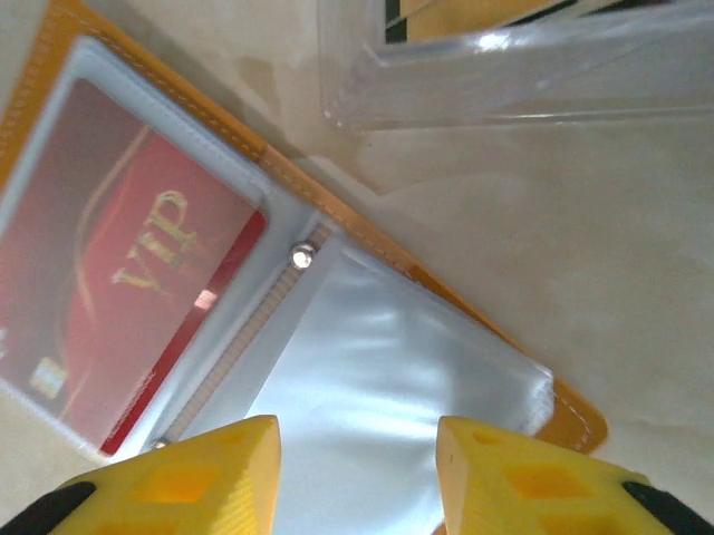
which way to slide the card holder at (87, 69) so it lines up with the gripper, left or right in the photo? Right
Taking the card holder at (87, 69) as the starting point, is the red card up or down in the frame? Down
In the picture, does the red card sit to the left or to the right of the jaws of the gripper? Left
Moving the gripper 2 in ahead, are its fingertips carried past the red card? True or false? True
